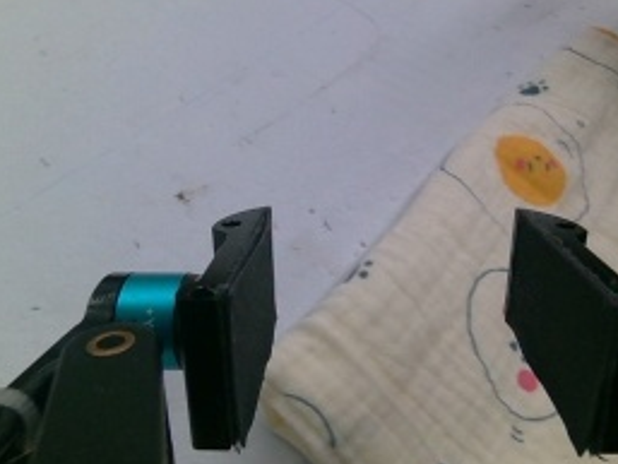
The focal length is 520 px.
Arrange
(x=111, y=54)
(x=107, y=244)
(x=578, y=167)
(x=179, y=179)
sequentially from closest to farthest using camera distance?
(x=107, y=244), (x=179, y=179), (x=578, y=167), (x=111, y=54)

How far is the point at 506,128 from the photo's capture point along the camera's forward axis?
0.24 meters

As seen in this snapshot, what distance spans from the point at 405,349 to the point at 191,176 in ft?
0.37

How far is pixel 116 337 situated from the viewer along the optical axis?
7.0 cm

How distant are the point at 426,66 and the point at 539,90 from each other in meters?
0.06

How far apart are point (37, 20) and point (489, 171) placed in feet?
0.77

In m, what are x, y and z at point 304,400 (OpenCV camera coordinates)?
(-0.001, 0.051, 0.158)

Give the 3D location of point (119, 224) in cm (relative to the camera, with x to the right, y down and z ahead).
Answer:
(-7.2, -0.3, 20.3)

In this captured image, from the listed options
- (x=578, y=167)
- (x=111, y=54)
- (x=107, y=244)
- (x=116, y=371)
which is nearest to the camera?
(x=116, y=371)

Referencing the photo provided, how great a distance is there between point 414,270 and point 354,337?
37 mm

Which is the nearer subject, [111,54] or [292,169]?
[292,169]

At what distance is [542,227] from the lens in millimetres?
93

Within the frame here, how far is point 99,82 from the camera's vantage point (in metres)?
0.25

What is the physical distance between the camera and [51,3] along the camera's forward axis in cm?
27.8

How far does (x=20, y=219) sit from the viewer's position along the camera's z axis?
0.655 ft

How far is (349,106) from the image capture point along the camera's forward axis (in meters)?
0.26

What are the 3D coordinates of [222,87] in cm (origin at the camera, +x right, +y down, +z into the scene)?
(-4.2, -7.0, 25.5)

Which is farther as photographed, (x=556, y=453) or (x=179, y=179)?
(x=179, y=179)

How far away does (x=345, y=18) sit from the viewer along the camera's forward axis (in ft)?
0.99

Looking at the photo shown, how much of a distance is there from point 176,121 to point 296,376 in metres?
0.13

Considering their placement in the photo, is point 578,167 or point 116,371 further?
point 578,167

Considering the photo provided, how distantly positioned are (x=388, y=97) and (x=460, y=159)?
0.06 meters

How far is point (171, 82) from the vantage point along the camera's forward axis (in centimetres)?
25.3
